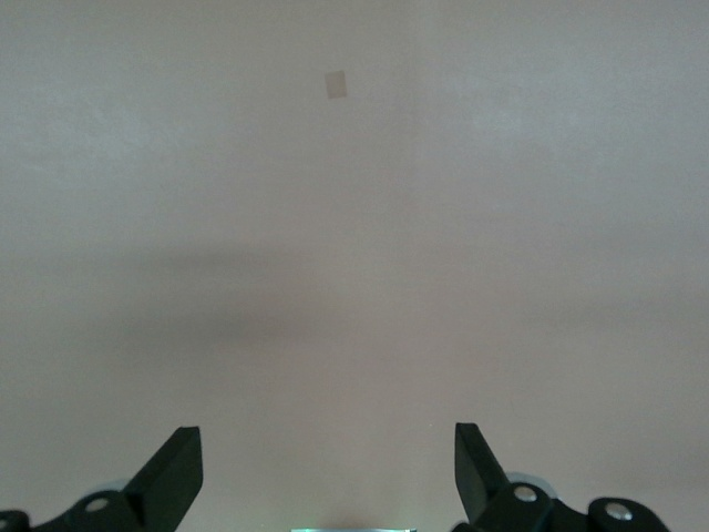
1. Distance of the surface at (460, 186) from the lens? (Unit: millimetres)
537 millimetres.
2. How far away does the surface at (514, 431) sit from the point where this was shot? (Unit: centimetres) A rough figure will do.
61 centimetres.
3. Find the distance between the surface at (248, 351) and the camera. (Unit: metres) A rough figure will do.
0.59 metres.
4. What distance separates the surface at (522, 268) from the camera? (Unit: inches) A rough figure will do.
22 inches.
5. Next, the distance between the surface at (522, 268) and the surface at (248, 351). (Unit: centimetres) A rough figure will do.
38 centimetres.
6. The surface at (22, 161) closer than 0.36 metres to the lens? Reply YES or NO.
NO.
